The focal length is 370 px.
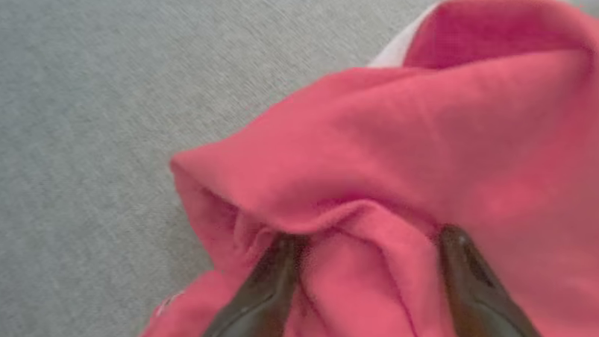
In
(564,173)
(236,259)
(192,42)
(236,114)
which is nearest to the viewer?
(564,173)

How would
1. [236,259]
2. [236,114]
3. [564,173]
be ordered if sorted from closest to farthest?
[564,173], [236,259], [236,114]

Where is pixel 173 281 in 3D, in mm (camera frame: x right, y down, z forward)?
(-43, 39, 132)

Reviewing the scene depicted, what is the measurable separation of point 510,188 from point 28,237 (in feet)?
0.53

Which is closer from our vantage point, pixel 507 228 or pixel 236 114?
pixel 507 228

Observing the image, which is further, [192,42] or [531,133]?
[192,42]

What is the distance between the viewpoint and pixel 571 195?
0.08 meters

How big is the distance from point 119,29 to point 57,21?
0.104 feet

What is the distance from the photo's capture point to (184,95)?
177 millimetres

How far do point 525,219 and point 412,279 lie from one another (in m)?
0.03

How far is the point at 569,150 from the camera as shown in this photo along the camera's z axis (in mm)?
75

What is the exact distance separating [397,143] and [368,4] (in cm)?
16.0

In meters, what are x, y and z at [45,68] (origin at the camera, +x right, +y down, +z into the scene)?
(-0.113, -0.044, 0.190)

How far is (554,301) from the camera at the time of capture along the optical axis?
0.276 feet

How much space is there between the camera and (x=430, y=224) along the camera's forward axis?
3.63 inches

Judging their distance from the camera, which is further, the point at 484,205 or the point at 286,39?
the point at 286,39

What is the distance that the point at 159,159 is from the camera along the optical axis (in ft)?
0.52

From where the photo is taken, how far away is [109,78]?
184 millimetres

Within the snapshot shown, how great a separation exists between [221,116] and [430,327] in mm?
125

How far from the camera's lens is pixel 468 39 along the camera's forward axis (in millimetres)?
101

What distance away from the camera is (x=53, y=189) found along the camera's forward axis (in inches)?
6.12

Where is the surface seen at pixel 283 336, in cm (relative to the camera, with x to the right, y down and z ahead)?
(-0.4, 4.0, 8.5)
